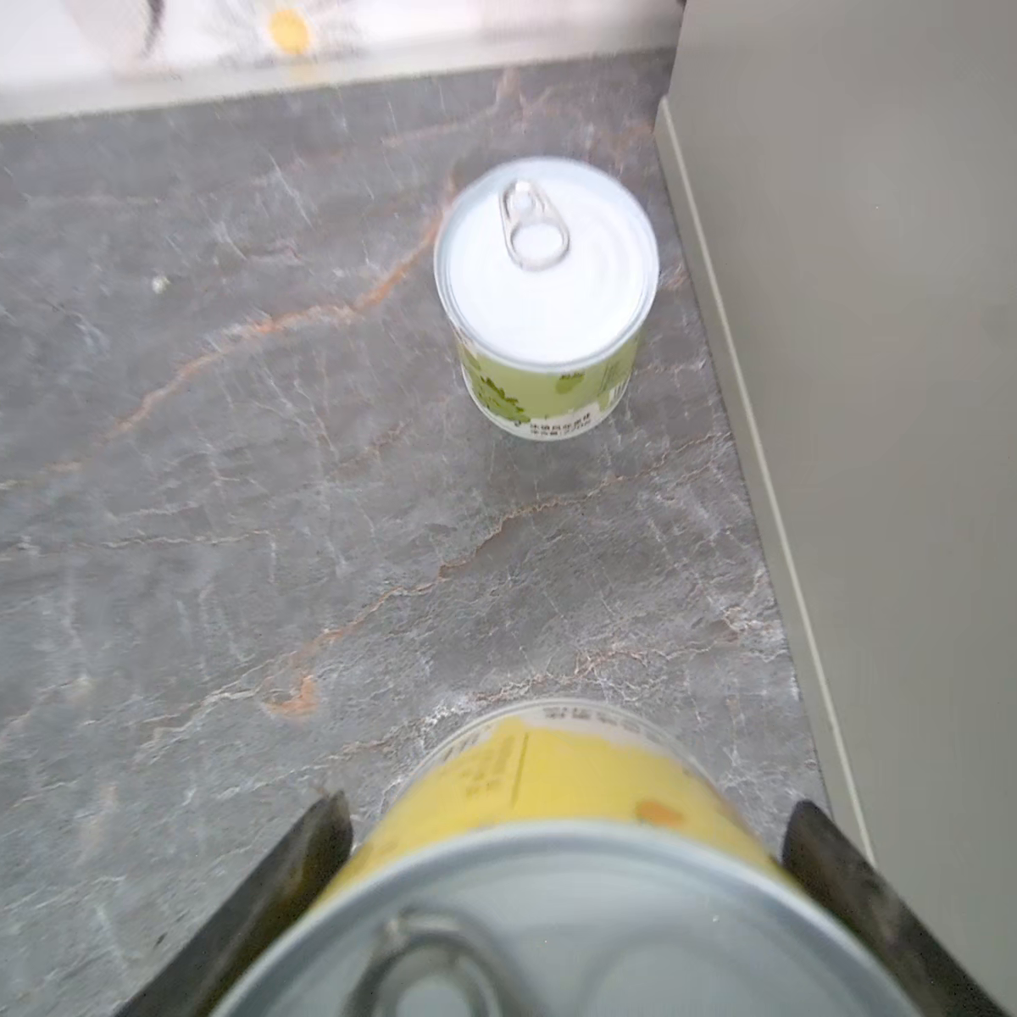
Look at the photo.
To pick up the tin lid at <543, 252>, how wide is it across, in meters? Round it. 0.07
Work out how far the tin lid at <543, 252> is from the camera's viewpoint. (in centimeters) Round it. 19
